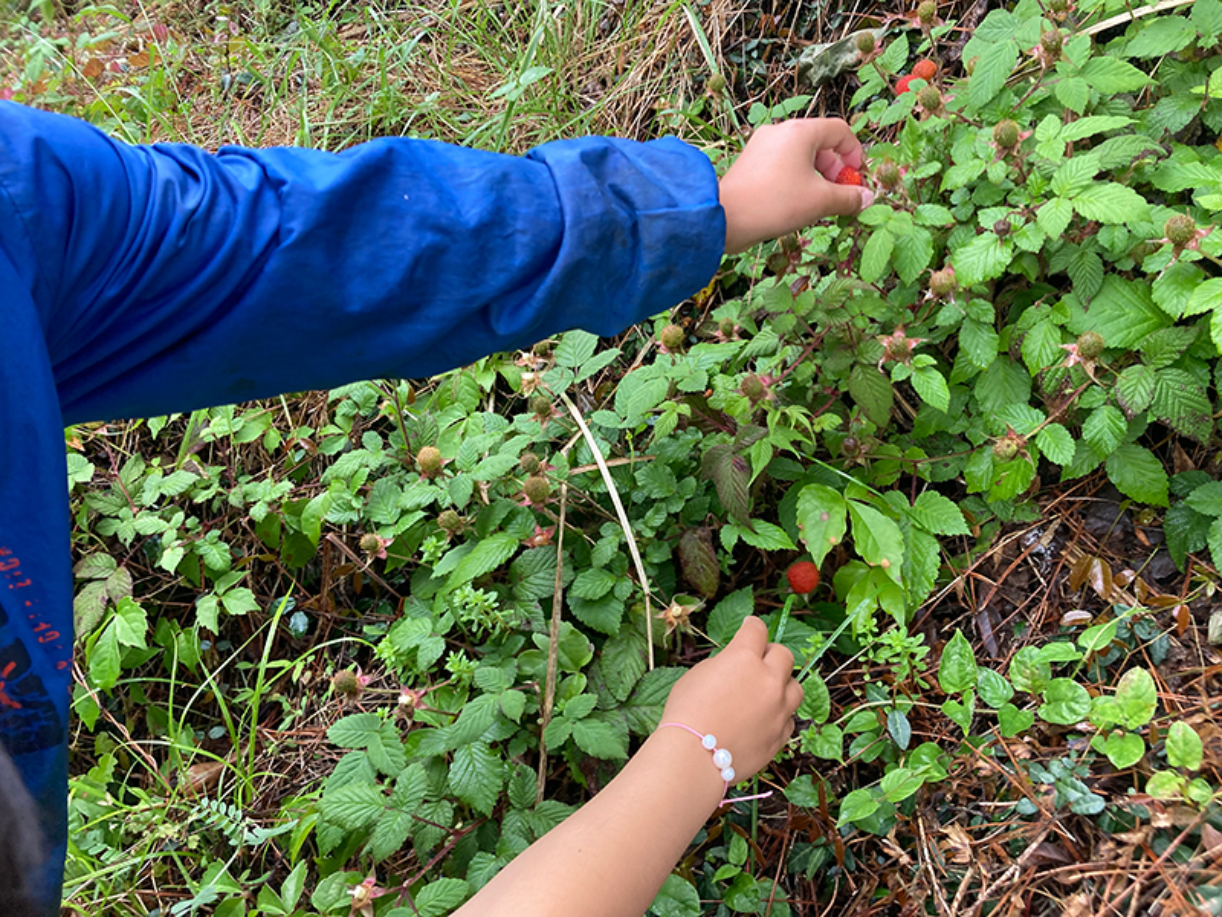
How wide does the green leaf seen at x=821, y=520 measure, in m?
Around 0.029 meters.

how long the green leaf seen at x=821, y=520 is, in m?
Around 0.046 meters.

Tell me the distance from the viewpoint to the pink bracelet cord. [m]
Around 0.569 meters.

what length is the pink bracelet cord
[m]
Around 0.050 meters.

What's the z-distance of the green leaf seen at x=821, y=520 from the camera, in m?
Around 0.667 meters.

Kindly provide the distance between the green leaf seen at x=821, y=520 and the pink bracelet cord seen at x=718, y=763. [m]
Around 0.167 meters.

